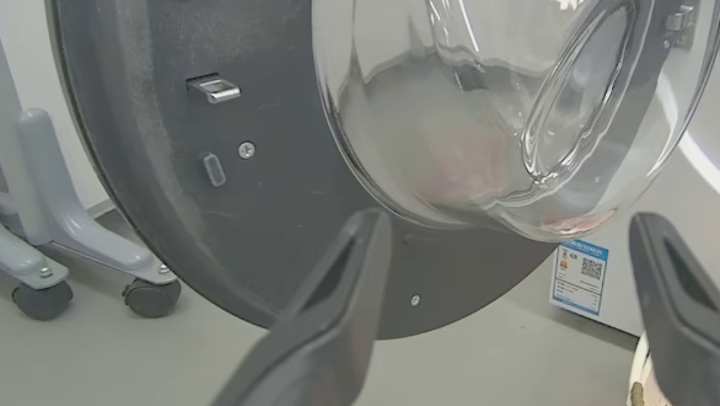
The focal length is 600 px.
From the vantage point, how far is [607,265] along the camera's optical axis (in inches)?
25.27

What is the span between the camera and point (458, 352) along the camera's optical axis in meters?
0.647

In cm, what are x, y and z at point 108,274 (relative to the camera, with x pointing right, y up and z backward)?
(-26.4, -7.7, -74.7)

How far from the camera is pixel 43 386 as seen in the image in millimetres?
629

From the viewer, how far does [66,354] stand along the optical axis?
660 millimetres

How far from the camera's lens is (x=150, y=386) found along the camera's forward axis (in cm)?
62.5

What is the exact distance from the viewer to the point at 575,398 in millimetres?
596

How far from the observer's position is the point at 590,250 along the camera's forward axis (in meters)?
0.651

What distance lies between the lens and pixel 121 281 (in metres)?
0.740

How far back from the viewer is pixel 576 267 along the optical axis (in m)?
0.674
